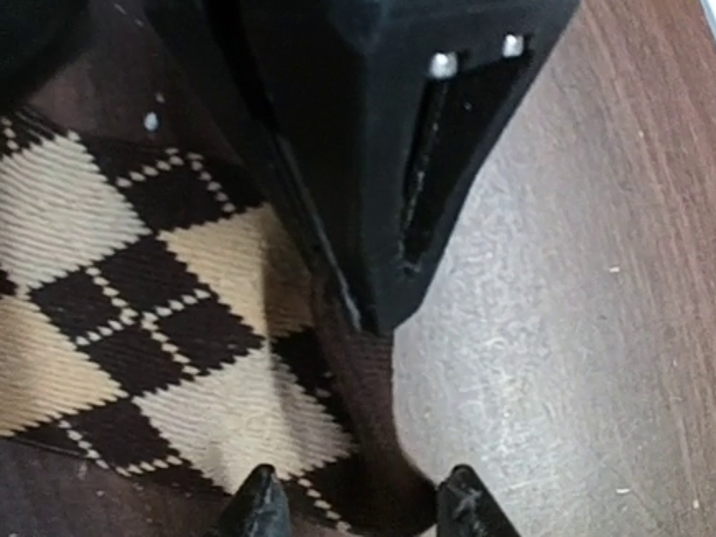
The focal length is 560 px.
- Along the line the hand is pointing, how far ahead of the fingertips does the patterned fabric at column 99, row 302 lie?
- 3.1 cm.
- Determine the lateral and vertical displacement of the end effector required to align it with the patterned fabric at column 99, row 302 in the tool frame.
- 5.9 cm to the left, then 2.0 cm up.
